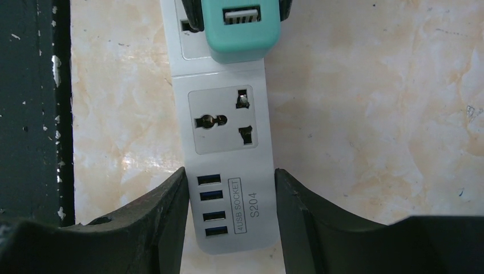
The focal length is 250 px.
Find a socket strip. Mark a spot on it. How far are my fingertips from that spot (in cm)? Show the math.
Where the fingertips would meet: pixel (235, 172), depth ≈ 14.9 cm
Socket strip: pixel (229, 168), depth ≈ 13.5 cm
Forward = object depth - fingertip depth = 13.5 - 14.9 = -1.4 cm
Right of the fingertips ≈ -0.3 cm
Down from the fingertips ≈ -0.4 cm
Distance = √(forward² + right² + down²) = √((-1.4)² + (-0.3)² + (-0.4)²) = 1.5 cm
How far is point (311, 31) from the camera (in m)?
0.15
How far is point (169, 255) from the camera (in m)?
0.10
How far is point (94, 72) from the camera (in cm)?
15.4
